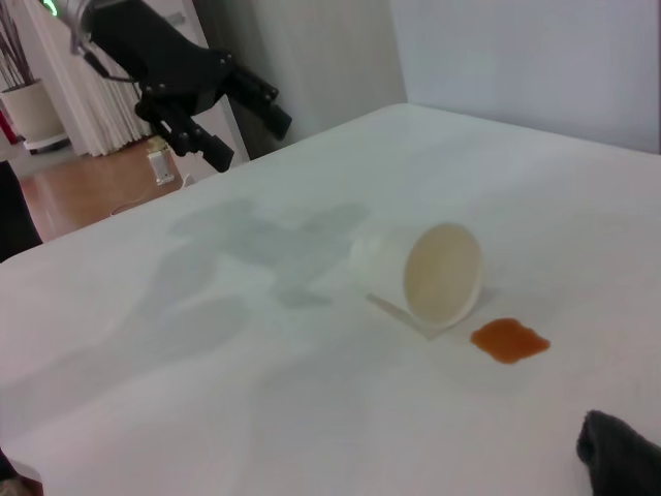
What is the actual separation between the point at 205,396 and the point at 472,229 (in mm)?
278

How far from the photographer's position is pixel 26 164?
4.56m

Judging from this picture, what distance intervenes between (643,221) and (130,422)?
425mm

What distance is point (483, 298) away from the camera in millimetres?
471

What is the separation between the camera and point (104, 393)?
1.554ft

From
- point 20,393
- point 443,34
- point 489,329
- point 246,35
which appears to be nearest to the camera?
point 489,329

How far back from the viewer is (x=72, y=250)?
74.5cm

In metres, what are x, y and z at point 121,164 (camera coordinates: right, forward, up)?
(-1.384, 4.031, 0.545)

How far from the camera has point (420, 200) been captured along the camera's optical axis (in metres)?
0.65

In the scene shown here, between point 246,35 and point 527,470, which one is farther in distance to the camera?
point 246,35

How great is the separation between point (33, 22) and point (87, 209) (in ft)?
4.75

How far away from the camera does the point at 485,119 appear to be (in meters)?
0.84

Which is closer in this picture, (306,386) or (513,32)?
(306,386)

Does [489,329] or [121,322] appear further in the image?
[121,322]

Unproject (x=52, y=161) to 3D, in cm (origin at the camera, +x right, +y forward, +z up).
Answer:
(-202.7, 448.7, 62.7)

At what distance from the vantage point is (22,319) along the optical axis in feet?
2.01

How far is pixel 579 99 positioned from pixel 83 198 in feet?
10.97

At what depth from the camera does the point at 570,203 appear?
22.55 inches

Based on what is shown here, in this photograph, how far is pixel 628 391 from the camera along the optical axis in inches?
14.10

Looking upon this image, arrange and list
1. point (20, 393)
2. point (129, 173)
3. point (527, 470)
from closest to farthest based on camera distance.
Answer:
point (527, 470) → point (20, 393) → point (129, 173)

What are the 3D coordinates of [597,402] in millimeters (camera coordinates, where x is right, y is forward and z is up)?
(147, 356, -86)

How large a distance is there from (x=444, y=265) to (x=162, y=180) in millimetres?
3327

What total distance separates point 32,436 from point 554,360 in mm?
361
